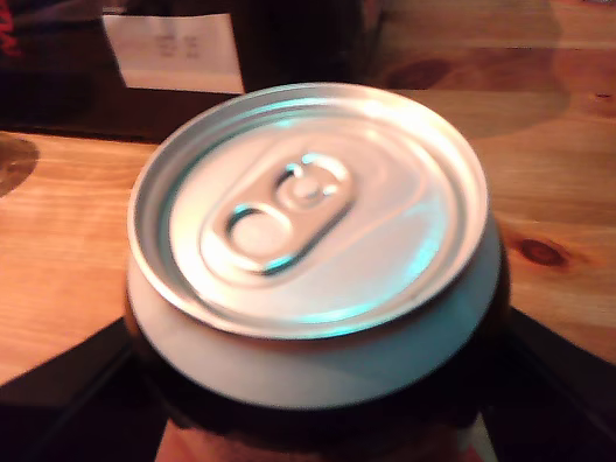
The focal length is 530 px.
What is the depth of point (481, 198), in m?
0.077
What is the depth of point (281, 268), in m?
0.072
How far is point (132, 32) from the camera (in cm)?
23.6
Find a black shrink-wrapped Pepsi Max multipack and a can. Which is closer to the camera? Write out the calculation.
Black shrink-wrapped Pepsi Max multipack: at (104, 19), depth ≈ 23.6 cm
Can: at (320, 284), depth ≈ 7.0 cm
Compare the depths: 7.0 < 23.6
Closer: can
